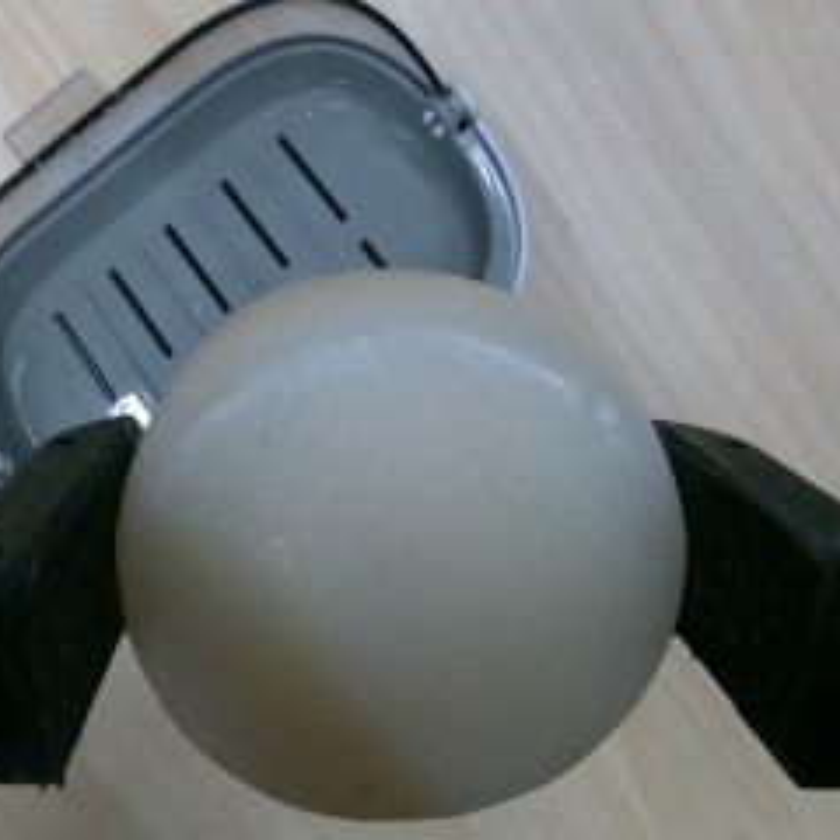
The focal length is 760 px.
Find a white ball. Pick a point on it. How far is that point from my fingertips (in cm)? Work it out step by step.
Where the fingertips would meet: at (384, 463), depth ≈ 11.2 cm
White ball: at (404, 533), depth ≈ 7.7 cm
Ahead = object depth - fingertip depth = 7.7 - 11.2 = -3.5 cm
Right of the fingertips ≈ -0.1 cm
Down from the fingertips ≈ 0.5 cm
Total distance = √(ahead² + right² + down²) = √((-3.5)² + (-0.1)² + 0.5²) = 3.5 cm
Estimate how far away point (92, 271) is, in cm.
17.7
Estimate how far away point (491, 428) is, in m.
0.075
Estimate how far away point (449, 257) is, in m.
0.174
